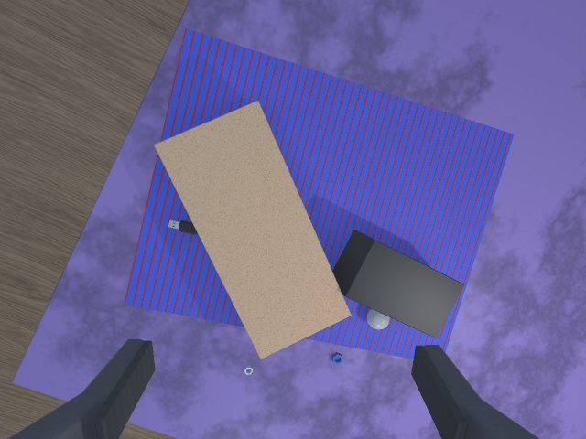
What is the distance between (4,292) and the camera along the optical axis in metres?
1.136

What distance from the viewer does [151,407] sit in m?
0.434

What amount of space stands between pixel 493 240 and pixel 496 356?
0.173 metres

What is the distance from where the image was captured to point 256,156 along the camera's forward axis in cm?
35.0

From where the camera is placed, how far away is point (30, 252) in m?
1.131

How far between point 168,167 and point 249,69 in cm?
15.6

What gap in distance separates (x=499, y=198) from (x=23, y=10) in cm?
139.2

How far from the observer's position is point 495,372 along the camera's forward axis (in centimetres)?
49.7

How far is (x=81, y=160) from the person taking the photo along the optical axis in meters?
1.117

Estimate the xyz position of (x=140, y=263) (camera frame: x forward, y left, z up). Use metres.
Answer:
(0.409, 0.184, -0.053)

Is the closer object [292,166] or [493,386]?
[292,166]

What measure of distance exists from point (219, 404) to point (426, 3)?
1.876 ft

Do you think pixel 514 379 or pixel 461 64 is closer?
pixel 461 64

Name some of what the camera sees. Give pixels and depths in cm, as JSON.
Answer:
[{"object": "box", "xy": [255, 228], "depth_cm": 35.9}, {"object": "ball", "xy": [377, 319], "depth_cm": 43.1}, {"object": "plug", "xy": [183, 227], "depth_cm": 39.9}, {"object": "nut", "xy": [250, 371], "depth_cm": 44.3}]

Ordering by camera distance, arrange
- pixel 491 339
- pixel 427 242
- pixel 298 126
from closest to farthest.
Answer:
1. pixel 298 126
2. pixel 427 242
3. pixel 491 339

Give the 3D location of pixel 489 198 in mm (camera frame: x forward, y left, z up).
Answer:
(460, -266, 28)

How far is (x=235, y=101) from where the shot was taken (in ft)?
1.314

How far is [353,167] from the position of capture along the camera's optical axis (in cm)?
42.9
